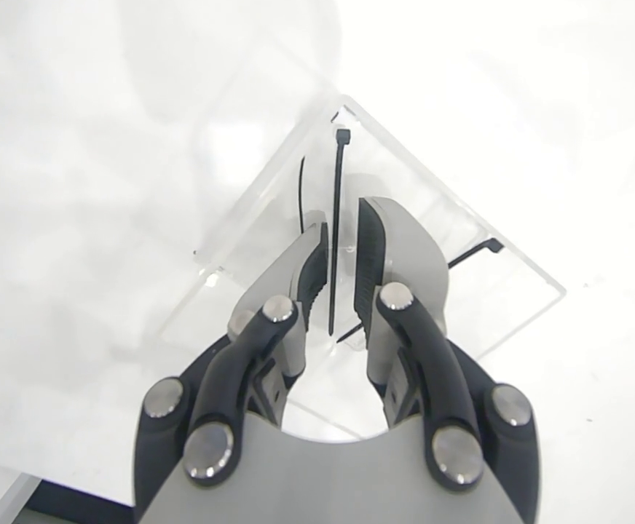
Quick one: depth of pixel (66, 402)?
It's roughly 7.3 inches from the lens.
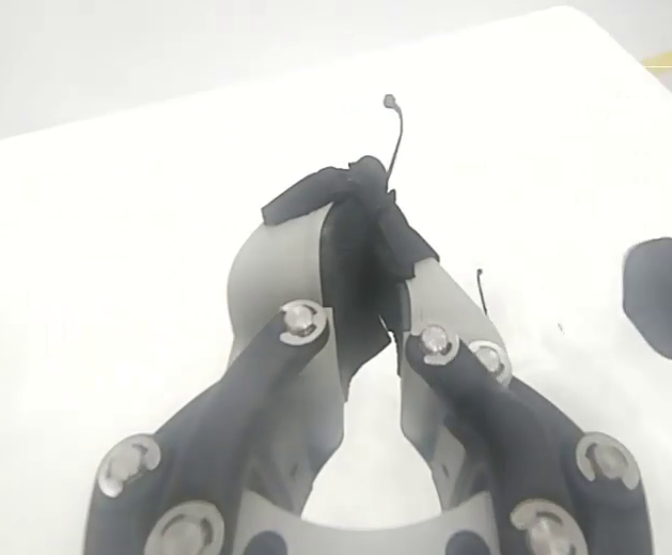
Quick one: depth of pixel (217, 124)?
It's roughly 18.0 inches from the lens.
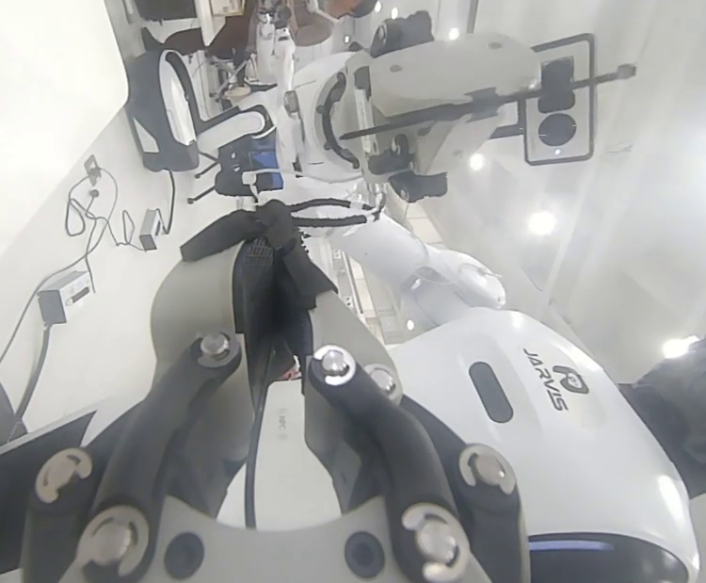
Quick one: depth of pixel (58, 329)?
It's roughly 59.5 inches from the lens.
